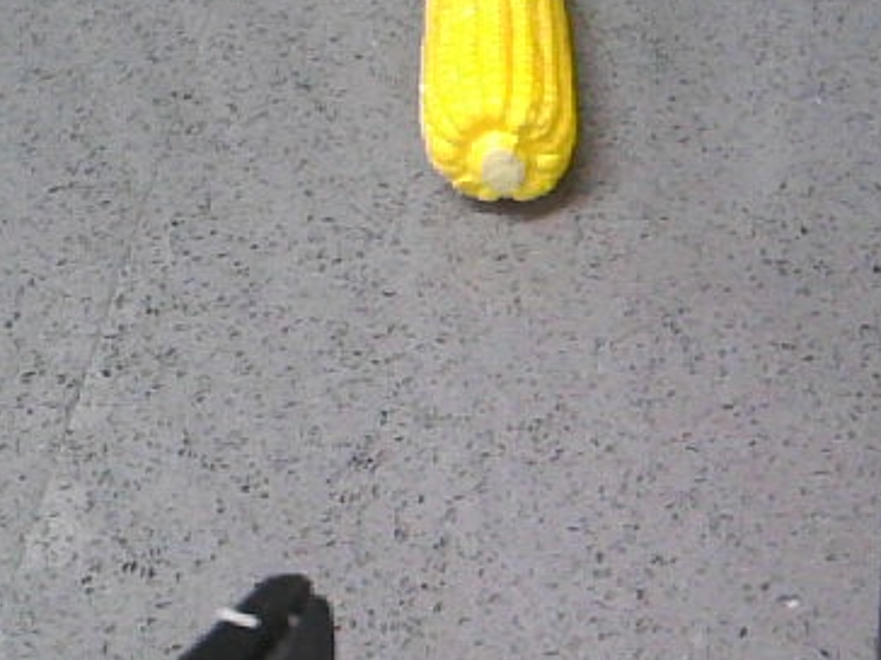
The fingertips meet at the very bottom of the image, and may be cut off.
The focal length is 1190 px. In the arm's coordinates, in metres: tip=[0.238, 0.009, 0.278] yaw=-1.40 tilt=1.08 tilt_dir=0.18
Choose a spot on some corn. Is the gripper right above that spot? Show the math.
Corn: at (499, 27)
Spot straight below the gripper: below the picture
Offset right in the picture ~ -0.034 m
Offset up in the picture ~ 0.269 m
Picture right, in the arm's axes = (cos(yaw), sin(yaw)) = (cos(-1.40), sin(-1.40)) = (0.170, -0.985)
Picture up, in the arm's axes = (-sin(yaw), cos(yaw)) = (0.985, 0.170)
Move = offset right * picture right + offset up * picture up = -0.034 * (0.170, -0.985) + 0.269 * (0.985, 0.170) = (0.259, 0.079) m
Goal = tip + move = (0.238, 0.009) + (0.259, 0.079) = (0.497, 0.088) m
Length of the move = sqrt(0.259**2 + 0.079**2) = 0.271 m
Lined up (within 0.02 m)? 0.271 >= 0.02, so no
